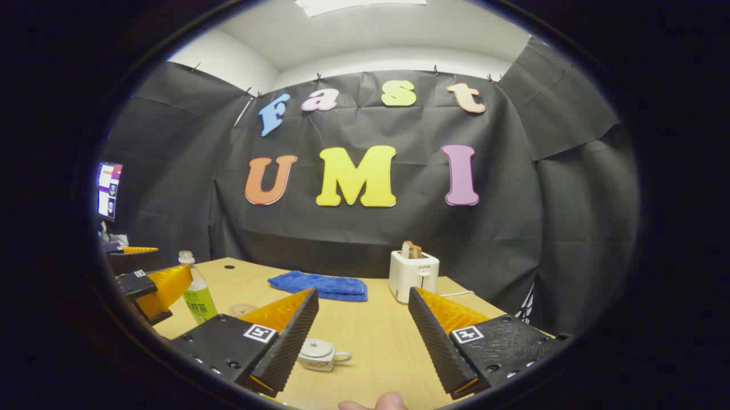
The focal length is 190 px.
Given the point at (471, 304) and the point at (497, 186), the farther one from the lens is the point at (497, 186).
The distance from the camera to the point at (396, 238) is 28 inches.
Ranking the point at (280, 85) and the point at (334, 99) by depth, the farther comes out as the point at (280, 85).
In this image, the depth of the point at (309, 232) is roughly 30 inches.
Along the camera's viewing axis, the point at (322, 270) is 29 inches out.
